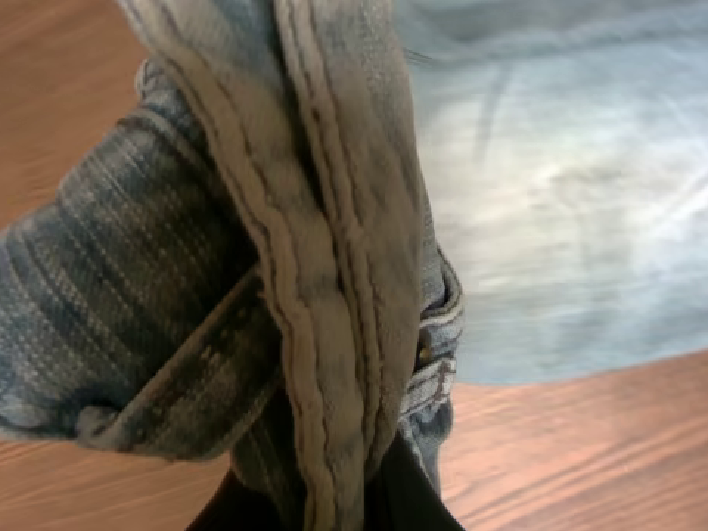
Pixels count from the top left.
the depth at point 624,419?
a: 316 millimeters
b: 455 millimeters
a
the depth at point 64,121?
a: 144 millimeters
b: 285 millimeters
b
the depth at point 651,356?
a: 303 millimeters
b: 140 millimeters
a
